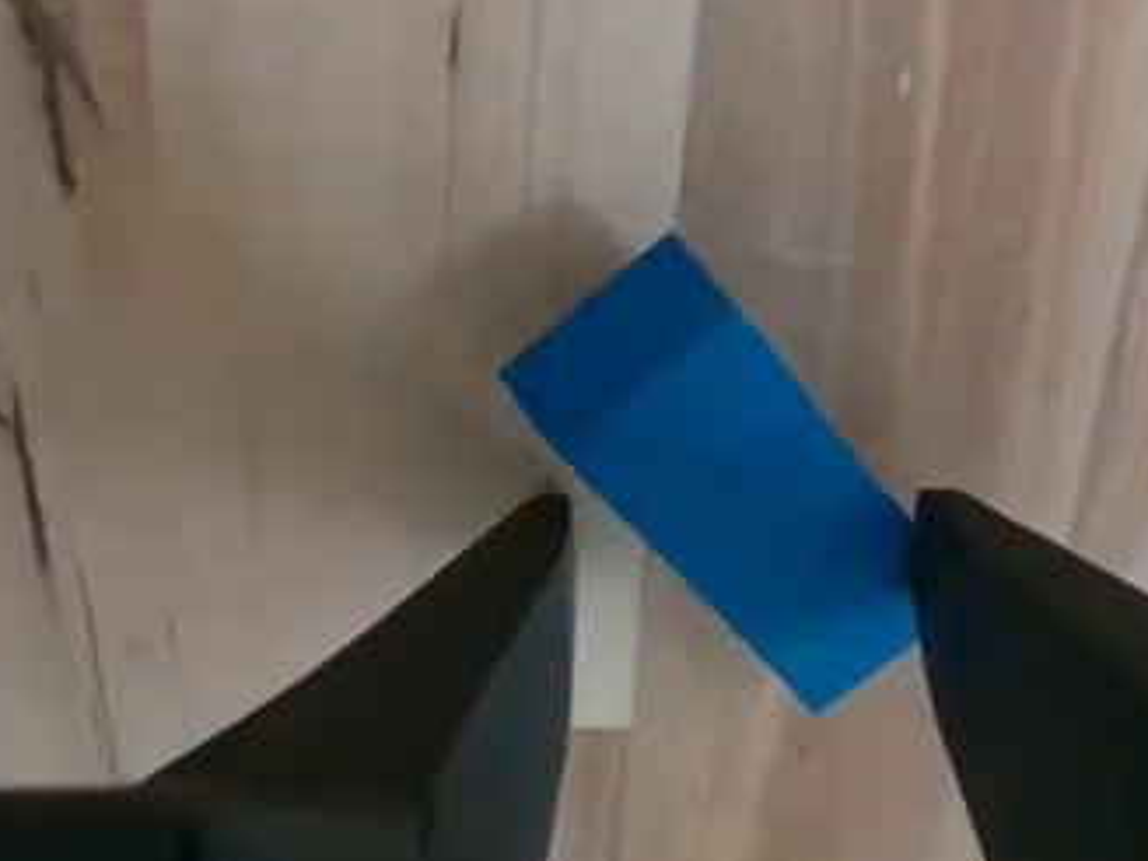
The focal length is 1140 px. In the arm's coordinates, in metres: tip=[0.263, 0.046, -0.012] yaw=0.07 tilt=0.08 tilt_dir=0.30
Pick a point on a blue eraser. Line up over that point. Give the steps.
Blue eraser: pixel (666, 397)
Spot straight below the gripper: (758, 531)
Gap right in the image: about -0.011 m
Gap up in the image: about 0.020 m
Image right, in the arm's axes = (cos(yaw), sin(yaw)) = (cos(0.07), sin(0.07)) = (0.998, 0.070)
Image up, in the arm's axes = (-sin(yaw), cos(yaw)) = (-0.070, 0.998)
Move = gap right * image right + gap up * image up = -0.011 * (0.998, 0.070) + 0.020 * (-0.070, 0.998) = (-0.012, 0.019) m
Goal = tip + move = (0.263, 0.046) + (-0.012, 0.019) = (0.251, 0.065) m
Distance to move = sqrt((-0.012)^2 + 0.019^2) = 0.022 m
Lined up already (within 0.02 m)? 0.022 >= 0.02, so no
